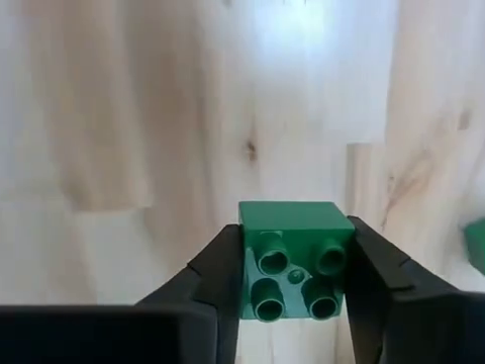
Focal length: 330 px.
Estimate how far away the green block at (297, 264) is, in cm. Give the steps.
Real span ≈ 3.4 cm
Endpoints: (297, 201), (297, 317)
Apparent span = 317 − 201 = 116 px
Depth = focal length × real span / apparent span = 330 × 3.4 / 116 = 9.7 cm
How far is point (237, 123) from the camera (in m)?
0.17
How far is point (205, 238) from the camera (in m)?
0.19
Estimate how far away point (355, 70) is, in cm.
16.0
